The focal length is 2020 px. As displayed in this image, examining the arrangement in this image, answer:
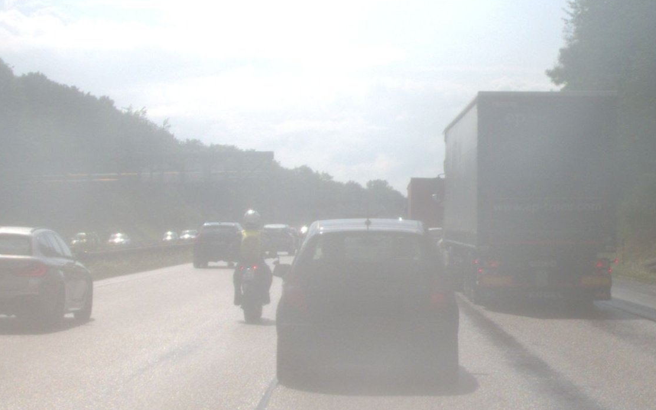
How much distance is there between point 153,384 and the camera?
1896 cm

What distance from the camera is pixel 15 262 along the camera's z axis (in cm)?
2817

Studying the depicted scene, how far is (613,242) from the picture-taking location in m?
36.6

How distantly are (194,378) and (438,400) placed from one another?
3126 mm

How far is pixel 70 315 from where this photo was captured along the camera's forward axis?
28901 millimetres

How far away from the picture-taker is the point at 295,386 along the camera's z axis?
18.8 metres

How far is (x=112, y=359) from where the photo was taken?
2250cm

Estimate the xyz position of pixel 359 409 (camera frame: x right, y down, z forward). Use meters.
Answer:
(0.25, 1.67, 16.56)

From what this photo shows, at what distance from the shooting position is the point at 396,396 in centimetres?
1834

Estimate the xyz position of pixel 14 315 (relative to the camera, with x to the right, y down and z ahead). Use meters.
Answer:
(-4.35, 1.53, 28.30)

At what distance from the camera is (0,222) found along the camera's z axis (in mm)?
28146

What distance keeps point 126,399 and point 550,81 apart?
65.6 feet

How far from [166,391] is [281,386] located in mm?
1038

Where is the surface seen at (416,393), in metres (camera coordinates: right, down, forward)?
(0.82, 1.72, 18.56)

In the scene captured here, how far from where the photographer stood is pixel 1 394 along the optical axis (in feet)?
59.0

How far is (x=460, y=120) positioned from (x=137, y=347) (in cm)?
1310
